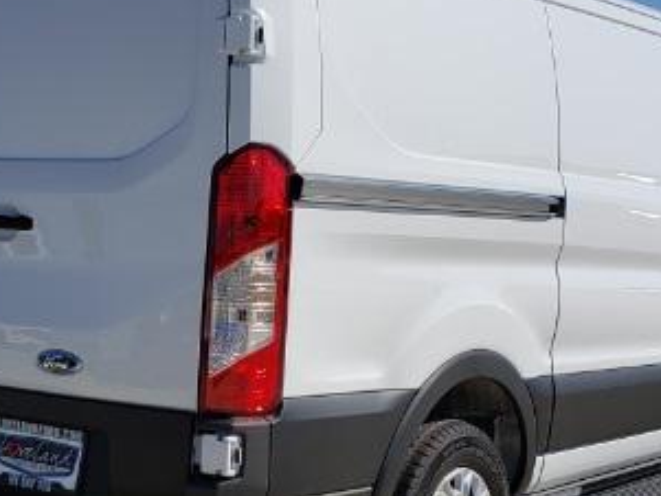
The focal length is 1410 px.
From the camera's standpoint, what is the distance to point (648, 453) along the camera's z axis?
5.58m

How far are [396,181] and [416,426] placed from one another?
2.32 feet

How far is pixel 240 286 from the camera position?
3.53 metres

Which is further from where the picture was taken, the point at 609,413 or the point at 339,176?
the point at 609,413

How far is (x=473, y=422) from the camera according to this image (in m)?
4.77

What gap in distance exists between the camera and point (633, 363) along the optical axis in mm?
5328

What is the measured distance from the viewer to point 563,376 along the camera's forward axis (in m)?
4.85

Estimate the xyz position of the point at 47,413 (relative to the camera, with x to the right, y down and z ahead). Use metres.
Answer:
(-0.76, 0.44, 3.74)

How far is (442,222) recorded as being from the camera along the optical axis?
4118 millimetres

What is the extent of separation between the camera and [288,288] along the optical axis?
357 centimetres

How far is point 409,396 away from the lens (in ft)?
13.2

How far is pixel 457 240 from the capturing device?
13.8ft

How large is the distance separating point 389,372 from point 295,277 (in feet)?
1.68

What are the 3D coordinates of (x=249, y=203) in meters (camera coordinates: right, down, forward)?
(-0.20, -0.11, 3.53)

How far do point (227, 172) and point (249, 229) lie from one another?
15 cm

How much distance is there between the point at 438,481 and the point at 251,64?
4.63ft

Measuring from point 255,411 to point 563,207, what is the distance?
161 cm

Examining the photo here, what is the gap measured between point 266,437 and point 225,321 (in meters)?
0.31

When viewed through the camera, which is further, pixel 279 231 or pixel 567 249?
pixel 567 249

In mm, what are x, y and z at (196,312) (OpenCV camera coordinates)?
(-338, 163, 3548)

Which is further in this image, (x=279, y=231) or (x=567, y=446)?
(x=567, y=446)
